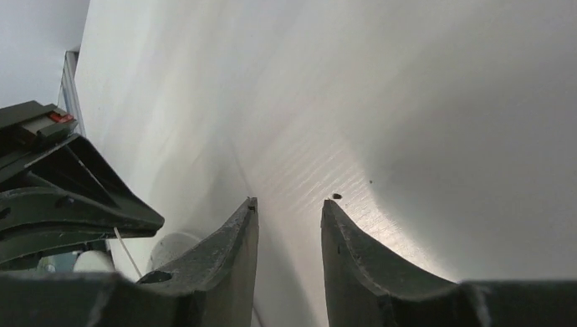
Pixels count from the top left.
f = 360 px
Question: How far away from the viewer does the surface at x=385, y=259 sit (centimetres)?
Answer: 8.5 cm from the camera.

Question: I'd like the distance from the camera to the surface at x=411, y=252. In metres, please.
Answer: About 0.142 m from the camera.

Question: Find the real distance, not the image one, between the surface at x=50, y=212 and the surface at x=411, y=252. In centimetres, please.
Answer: Around 16.9 cm.

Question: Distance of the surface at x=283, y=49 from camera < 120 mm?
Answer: No.

